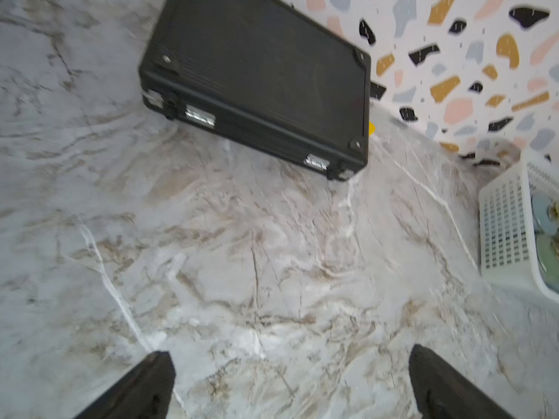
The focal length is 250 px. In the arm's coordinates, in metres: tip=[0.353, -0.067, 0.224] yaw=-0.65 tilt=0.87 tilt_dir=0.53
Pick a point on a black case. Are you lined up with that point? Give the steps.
Black case: at (245, 71)
Where the gripper would land if it went straight down: (215, 326)
Error right in the image ≈ 0.000 m
Error up in the image ≈ 0.276 m
Image right, in the arm's axes = (cos(yaw), sin(yaw)) = (cos(-0.65), sin(-0.65)) = (0.796, -0.605)
Image up, in the arm's axes = (-sin(yaw), cos(yaw)) = (0.605, 0.796)
Move = error right × image right + error up × image up = 0.000 × (0.796, -0.605) + 0.276 × (0.605, 0.796) = (0.167, 0.220) m
Target = tip + move = (0.353, -0.067) + (0.167, 0.220) = (0.520, 0.153) m
Length of the move = √(0.167² + 0.220²) = 0.276 m
Lined up (within 0.02 m)? 0.276 ≥ 0.02, so no
